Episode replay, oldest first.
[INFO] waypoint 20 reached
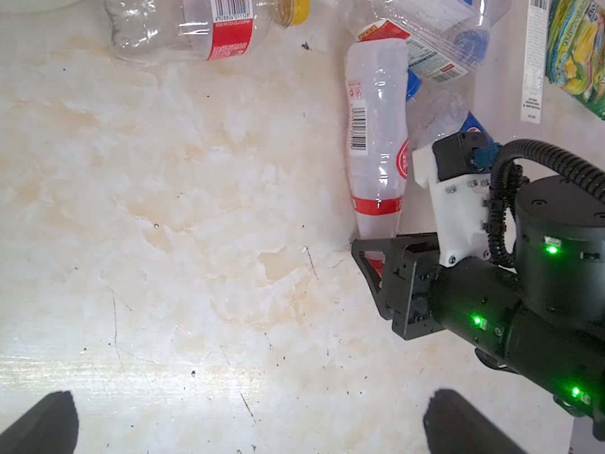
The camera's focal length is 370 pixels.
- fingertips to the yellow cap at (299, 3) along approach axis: 273 millimeters
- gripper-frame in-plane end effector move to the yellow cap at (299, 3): right 46 millimeters; up 86 millimeters
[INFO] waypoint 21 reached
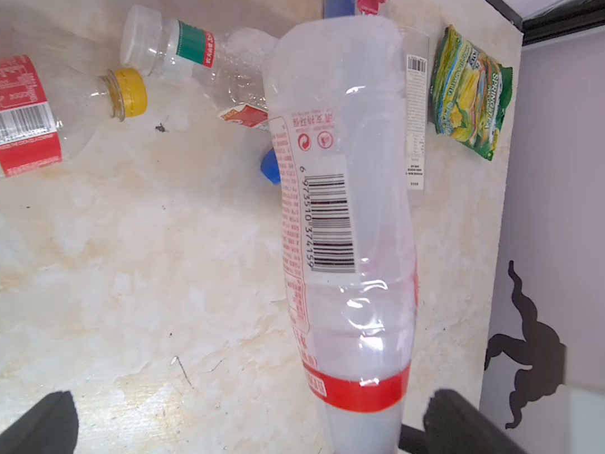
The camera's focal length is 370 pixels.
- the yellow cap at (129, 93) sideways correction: left 75 millimeters
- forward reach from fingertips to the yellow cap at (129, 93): 188 millimeters
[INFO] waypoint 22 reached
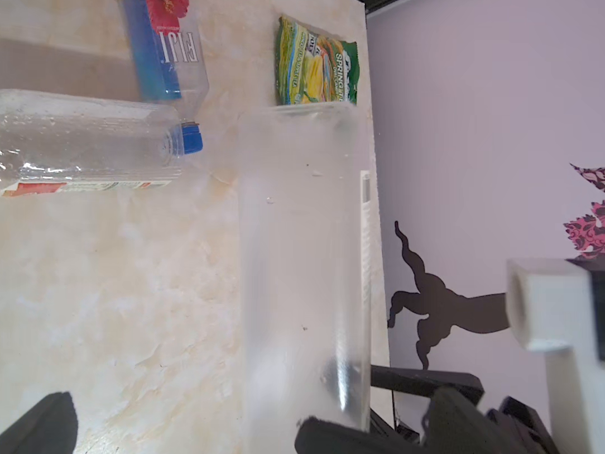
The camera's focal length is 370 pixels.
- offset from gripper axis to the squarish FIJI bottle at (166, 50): left 64 millimeters; up 54 millimeters
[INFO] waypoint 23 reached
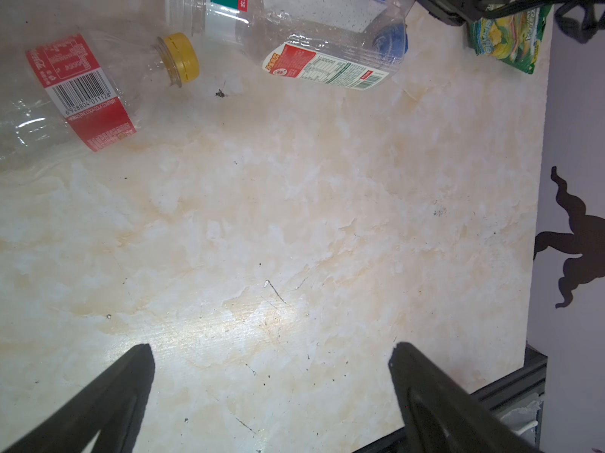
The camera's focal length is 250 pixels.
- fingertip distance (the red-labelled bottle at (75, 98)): 169 millimeters
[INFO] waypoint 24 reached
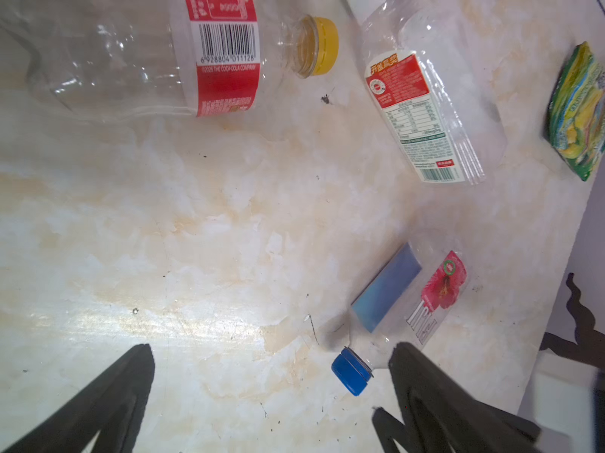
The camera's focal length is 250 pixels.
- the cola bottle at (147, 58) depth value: 107 millimeters
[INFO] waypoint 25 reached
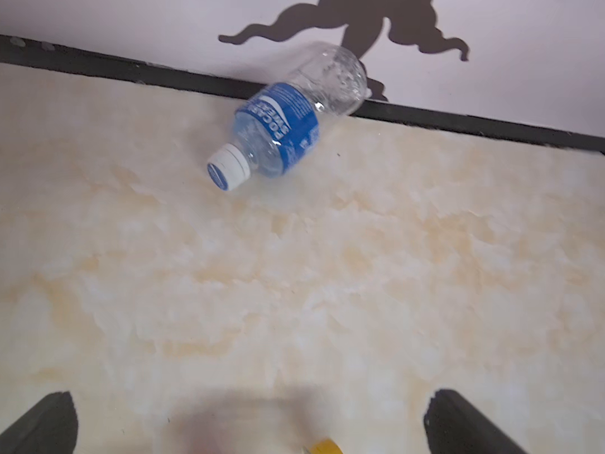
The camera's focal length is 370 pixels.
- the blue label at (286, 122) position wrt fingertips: right 33 millimeters; up 8 millimeters; forward 225 millimeters
